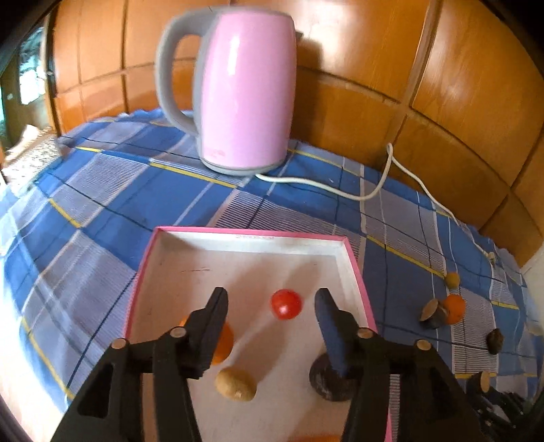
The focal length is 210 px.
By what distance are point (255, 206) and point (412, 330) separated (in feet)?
0.787

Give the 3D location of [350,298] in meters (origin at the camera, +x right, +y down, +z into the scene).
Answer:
(0.074, 0.056, 0.178)

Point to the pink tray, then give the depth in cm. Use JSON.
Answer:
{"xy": [351, 259], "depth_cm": 18.7}

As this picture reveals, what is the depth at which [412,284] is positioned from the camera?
0.715 ft

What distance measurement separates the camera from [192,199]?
249mm

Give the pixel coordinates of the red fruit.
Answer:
[285,303]

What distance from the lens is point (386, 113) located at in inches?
12.25

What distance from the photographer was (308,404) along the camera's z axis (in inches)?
4.77

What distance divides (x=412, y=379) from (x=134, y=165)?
0.410 m

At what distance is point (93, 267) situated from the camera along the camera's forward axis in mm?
164

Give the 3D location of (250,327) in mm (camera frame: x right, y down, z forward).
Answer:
(-16, 73, 159)

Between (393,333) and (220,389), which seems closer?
(220,389)

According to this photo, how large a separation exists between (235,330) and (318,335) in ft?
0.229

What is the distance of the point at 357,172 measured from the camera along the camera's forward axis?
1.169 ft

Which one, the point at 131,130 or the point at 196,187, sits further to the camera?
the point at 131,130

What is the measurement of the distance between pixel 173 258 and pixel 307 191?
19.6 cm

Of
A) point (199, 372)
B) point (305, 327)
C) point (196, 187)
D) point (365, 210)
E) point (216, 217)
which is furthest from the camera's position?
point (365, 210)

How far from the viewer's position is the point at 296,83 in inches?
13.03

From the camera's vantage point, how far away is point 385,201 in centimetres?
32.0

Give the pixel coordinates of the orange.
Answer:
(222, 341)
